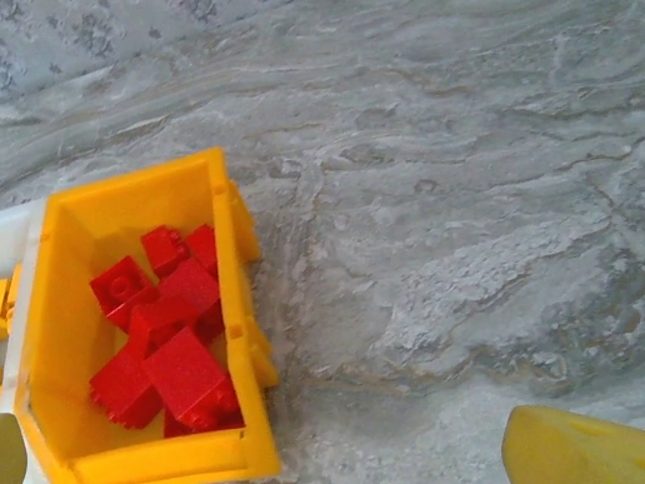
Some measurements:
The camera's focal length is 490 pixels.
Scanning sideways across the image, starting from which edge, left or right, would the orange-yellow bin at 159,464 turn up sooner?
1: right
2: left
Answer:
2
If this photo were cut into a left photo and a right photo, which one, left or right, would the red bricks mostly fit into?
1: left
2: right
Answer:
1
Turned upside down by a half turn, would the image show the red bricks in its left half?
1: no
2: yes
Answer:
1
